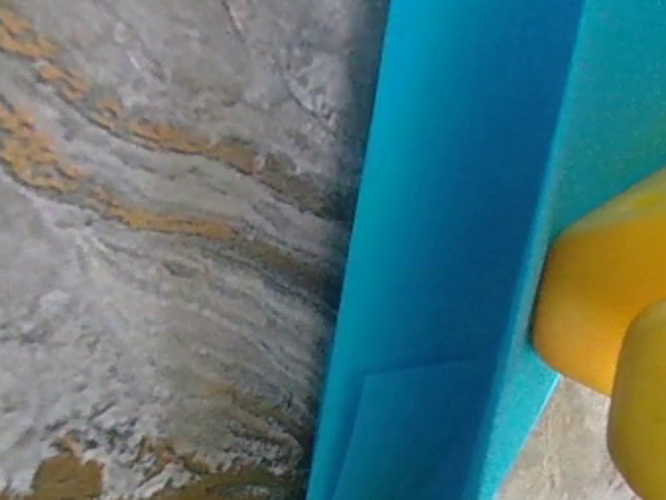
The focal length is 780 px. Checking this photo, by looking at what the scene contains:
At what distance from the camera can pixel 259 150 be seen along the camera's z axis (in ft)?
0.235

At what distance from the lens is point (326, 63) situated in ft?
0.248

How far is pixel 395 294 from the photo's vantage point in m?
0.081

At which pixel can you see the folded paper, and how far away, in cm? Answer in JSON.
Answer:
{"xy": [481, 138], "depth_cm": 8.1}

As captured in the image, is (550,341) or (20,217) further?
(550,341)

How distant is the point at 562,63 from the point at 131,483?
0.193ft

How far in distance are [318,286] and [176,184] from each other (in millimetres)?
18

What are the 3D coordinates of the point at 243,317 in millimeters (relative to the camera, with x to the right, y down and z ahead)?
(-8, 6, 72)

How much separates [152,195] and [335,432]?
1.19 inches

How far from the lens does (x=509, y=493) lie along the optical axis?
10.3cm

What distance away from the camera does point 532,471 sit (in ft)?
0.348

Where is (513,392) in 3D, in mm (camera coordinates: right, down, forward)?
(22, 17, 90)

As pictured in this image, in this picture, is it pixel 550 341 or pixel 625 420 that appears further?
pixel 550 341

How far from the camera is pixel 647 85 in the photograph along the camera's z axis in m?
0.091

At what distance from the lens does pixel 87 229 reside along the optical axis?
62 mm

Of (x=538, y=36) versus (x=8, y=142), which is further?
(x=538, y=36)

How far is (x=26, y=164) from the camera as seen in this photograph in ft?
0.194
